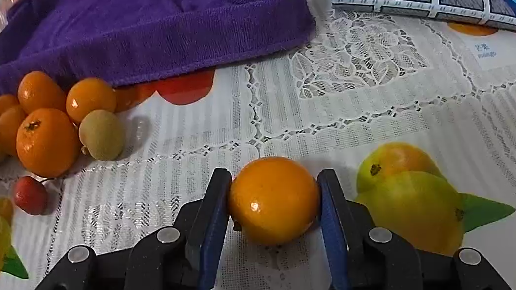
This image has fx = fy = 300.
Should I advise someone starting from the small red fruit seen at (31, 194) to search to the right in the image for the smaller glossy orange citrus fruit seen at (274, 199)?

yes

A person stands in front of the camera, facing it. Which of their hands, left or right, is farther from the small red fruit seen at (31, 194)?

left

